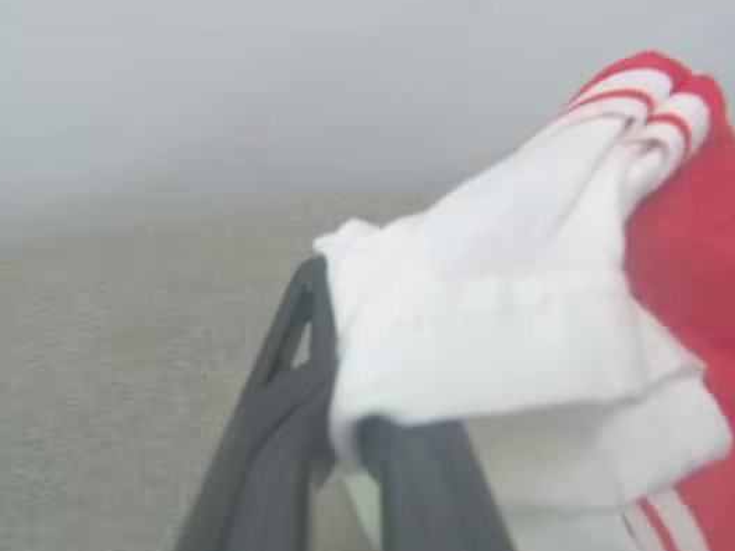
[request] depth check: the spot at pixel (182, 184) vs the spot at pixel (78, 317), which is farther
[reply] the spot at pixel (182, 184)
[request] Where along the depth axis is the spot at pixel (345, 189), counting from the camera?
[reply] 663 mm
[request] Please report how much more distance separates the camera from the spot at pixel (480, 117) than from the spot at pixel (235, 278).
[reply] 264 mm
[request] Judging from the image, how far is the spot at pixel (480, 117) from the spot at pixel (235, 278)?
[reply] 358 mm
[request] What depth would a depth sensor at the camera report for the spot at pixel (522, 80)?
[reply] 637 mm
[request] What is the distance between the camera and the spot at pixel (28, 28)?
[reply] 487 mm
